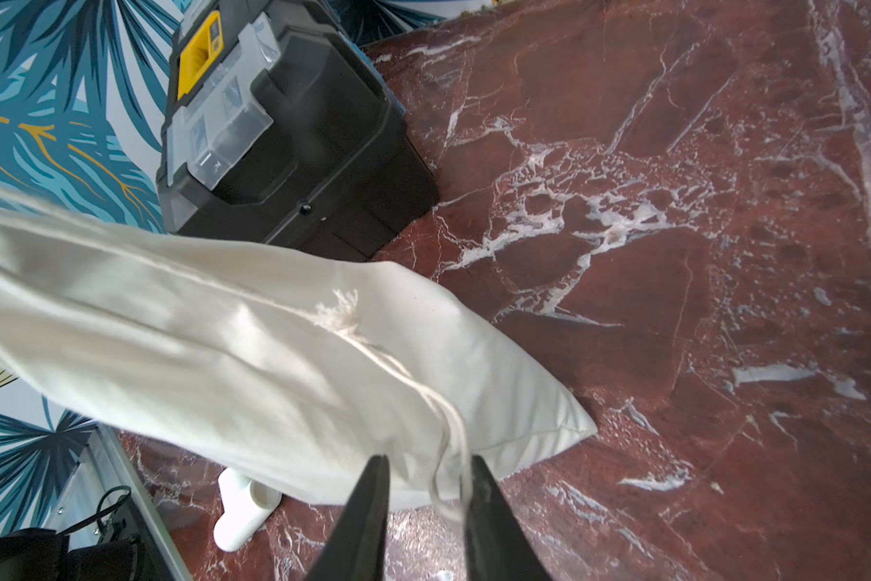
Q: How should the jaws travel relative to themselves to get to the black toolbox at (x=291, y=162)? Use cm.
A: About 10.3 cm left, 5.5 cm up and 19.9 cm forward.
Q: What's the along-axis gap between the gripper tips and the cream cloth soil bag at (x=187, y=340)? Use cm.
A: 2.6 cm in the pointing direction.
Q: What move in the plane normal to the approach direction makes the tool tip face the cream cloth soil bag head-on? Use cm.
A: Move 7.9 cm left and 2.4 cm up to align with the cream cloth soil bag.
